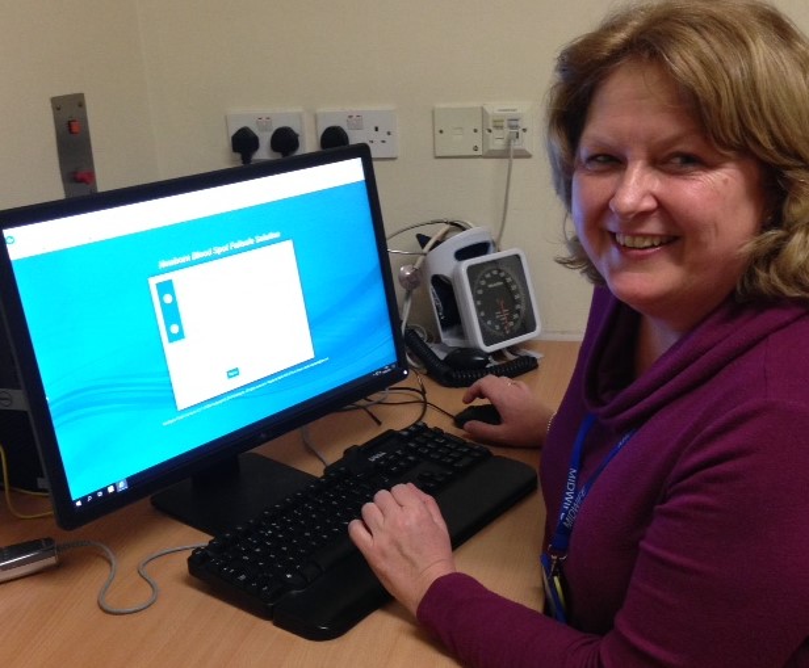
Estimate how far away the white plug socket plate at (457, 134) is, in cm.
176.9
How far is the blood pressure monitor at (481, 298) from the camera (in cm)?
175.1
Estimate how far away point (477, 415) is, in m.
1.483
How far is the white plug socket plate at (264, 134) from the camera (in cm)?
184.5
